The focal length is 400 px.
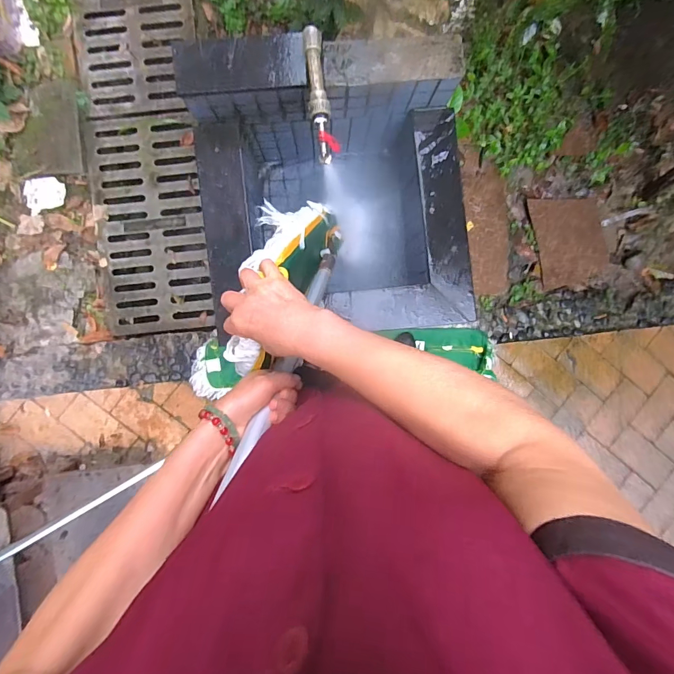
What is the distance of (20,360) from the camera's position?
1259 millimetres

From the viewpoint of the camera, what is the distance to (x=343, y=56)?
2.646 ft

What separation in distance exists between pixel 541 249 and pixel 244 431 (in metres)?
1.261

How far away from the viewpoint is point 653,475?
4.421ft

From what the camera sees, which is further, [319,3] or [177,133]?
[177,133]

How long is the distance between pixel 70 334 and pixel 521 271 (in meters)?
1.455

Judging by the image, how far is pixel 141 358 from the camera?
50.19 inches

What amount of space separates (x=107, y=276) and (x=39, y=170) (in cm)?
37.2

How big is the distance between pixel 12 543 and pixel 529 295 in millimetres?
1566

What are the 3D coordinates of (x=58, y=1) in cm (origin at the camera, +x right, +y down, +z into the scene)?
(-83.6, -101.3, 118.0)

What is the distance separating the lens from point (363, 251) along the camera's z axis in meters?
1.231

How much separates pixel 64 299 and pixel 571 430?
1.679 m

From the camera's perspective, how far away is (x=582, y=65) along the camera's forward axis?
1197 mm

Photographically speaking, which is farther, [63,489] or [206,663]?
[63,489]

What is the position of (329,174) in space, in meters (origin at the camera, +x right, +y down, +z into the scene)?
(-0.020, -0.490, 1.170)

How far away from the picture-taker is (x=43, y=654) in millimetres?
302

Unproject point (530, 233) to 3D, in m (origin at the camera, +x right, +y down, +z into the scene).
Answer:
(0.653, -0.353, 1.308)

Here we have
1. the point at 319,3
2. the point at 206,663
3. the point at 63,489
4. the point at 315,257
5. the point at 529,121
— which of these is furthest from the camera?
the point at 529,121

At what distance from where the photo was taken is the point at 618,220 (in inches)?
51.59

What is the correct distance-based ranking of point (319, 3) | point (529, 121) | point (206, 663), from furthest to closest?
point (529, 121), point (319, 3), point (206, 663)

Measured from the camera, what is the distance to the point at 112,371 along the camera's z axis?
127.4cm

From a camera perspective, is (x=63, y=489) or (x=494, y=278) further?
(x=494, y=278)

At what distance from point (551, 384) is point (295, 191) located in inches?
41.50
